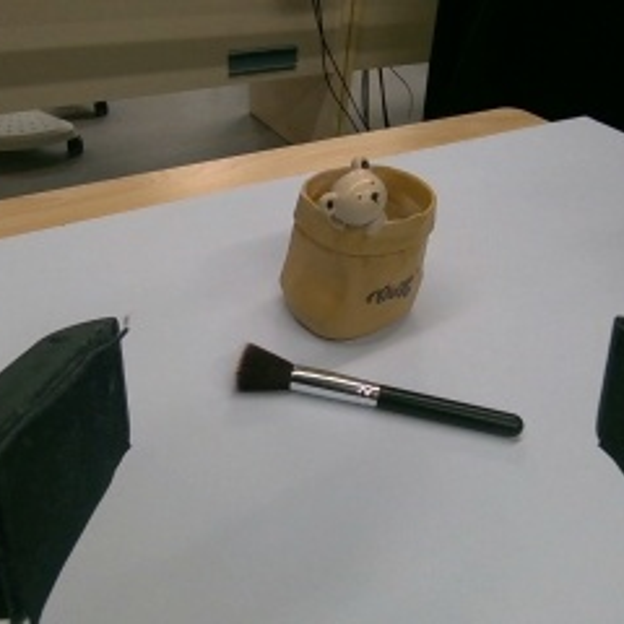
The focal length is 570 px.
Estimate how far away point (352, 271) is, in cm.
29.9
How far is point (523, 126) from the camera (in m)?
0.69
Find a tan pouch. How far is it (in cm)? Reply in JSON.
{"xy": [352, 271], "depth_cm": 29.9}
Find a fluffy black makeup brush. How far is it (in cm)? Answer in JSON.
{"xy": [269, 370], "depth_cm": 29.1}
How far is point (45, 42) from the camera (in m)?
1.25
